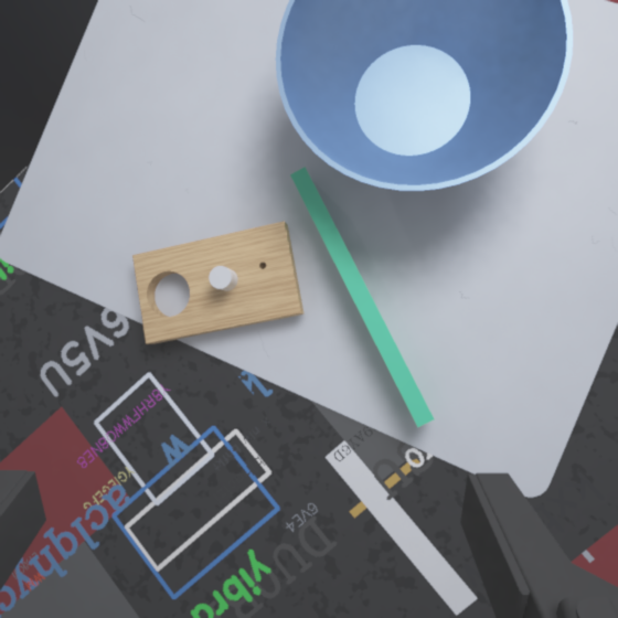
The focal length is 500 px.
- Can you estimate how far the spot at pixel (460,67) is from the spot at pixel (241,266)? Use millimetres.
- 177mm
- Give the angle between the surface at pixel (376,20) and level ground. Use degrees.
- 53°
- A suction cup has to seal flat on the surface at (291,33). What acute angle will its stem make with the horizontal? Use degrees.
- 22°
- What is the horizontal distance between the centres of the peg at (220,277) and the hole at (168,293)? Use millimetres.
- 39mm
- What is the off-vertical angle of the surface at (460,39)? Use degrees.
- 39°
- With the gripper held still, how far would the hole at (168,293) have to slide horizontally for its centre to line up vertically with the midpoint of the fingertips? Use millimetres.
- 123mm
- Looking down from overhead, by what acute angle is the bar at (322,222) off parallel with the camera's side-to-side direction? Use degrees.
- 64°
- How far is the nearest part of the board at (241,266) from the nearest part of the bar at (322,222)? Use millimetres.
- 16mm
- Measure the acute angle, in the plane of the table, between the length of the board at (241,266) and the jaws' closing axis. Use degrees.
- 11°
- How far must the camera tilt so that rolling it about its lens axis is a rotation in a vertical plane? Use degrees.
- 81°
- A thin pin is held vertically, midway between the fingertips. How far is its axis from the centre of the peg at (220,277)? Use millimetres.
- 96mm
